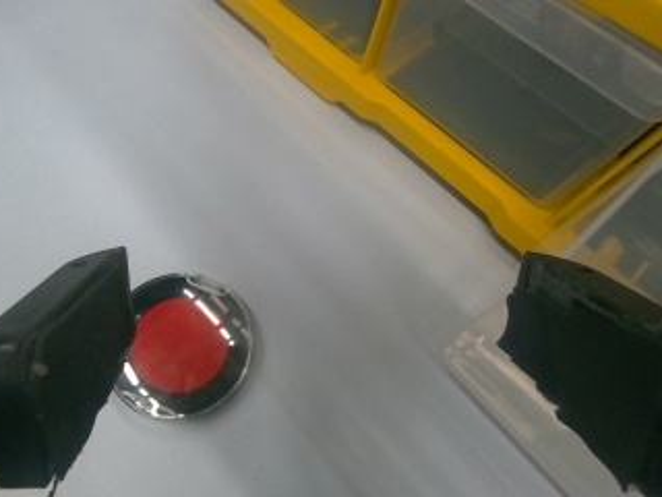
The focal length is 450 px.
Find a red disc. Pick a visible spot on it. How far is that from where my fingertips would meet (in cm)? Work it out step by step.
Where the fingertips would meet: pixel (309, 273), depth ≈ 11.2 cm
Red disc: pixel (178, 348), depth ≈ 18.5 cm
Ahead = object depth - fingertip depth = 18.5 - 11.2 = 7.3 cm
Right of the fingertips ≈ -4.8 cm
Down from the fingertips ≈ 3.5 cm
Straight-line distance = √(ahead² + right² + down²) = √(7.3² + (-4.8)² + 3.5²) = 9.4 cm
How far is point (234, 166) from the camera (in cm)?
23.9
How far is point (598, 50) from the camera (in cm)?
15.0
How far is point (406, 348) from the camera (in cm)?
20.2
